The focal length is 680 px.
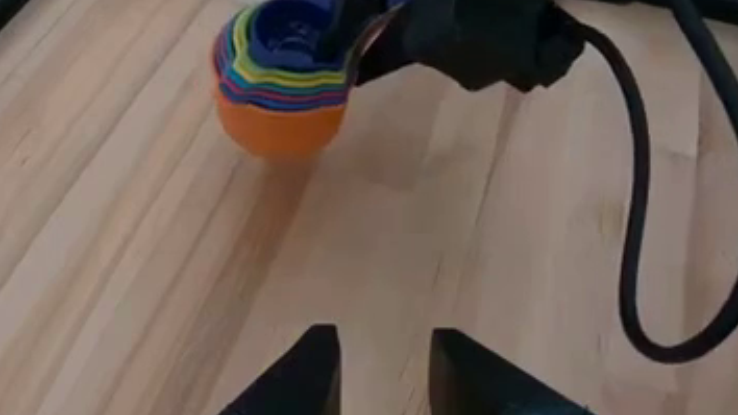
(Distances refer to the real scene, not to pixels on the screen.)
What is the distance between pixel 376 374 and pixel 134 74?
29.0 cm

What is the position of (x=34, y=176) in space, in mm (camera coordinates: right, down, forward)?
(-220, -21, 435)

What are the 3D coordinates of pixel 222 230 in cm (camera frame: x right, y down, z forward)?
(-9.3, 1.5, 42.2)

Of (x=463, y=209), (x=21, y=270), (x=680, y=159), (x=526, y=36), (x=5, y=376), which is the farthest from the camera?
(x=680, y=159)

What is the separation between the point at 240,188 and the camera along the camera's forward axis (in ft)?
1.453

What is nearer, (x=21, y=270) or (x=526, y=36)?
(x=526, y=36)

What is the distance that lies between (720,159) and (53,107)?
1.564ft

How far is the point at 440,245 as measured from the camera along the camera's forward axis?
43.1 cm

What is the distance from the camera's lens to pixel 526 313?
40.6cm

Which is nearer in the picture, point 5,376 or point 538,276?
point 5,376

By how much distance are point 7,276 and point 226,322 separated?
0.135m

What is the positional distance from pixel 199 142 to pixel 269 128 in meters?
0.105

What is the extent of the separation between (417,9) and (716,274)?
0.901ft

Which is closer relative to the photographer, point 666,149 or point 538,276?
point 538,276

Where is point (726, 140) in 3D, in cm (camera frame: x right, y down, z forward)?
(26.0, -4.8, 50.7)

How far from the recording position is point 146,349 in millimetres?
370

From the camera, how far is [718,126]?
0.515 meters

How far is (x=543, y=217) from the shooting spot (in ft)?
1.477

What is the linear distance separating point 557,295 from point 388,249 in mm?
107

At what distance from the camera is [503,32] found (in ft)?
0.923

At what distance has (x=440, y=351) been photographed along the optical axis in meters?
0.100

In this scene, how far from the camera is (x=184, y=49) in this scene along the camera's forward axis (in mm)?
519

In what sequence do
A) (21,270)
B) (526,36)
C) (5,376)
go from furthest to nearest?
(21,270)
(5,376)
(526,36)
